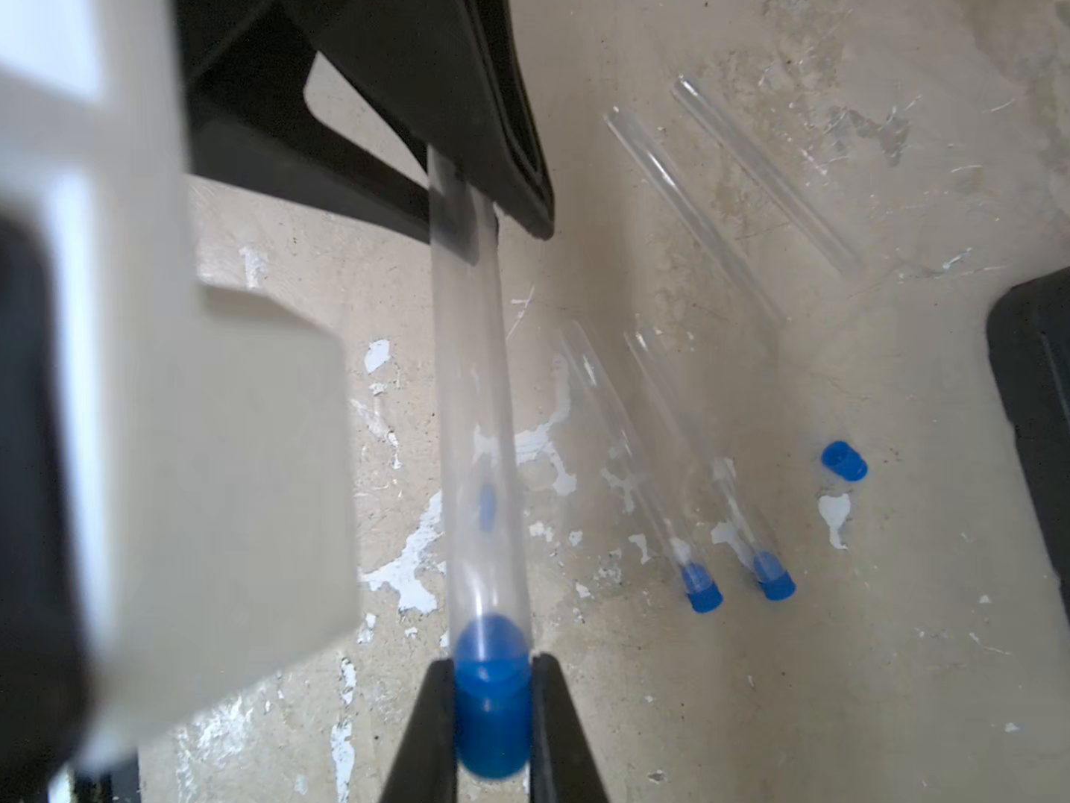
[request] The blue stopper at (490, 653): how wide, in centimetres?
[reply] Just about 1.2 cm.
[request] how far apart the test tube at (589, 373) and the blue stopper at (490, 653)
(in centimetres)
[reply] 20.9 cm
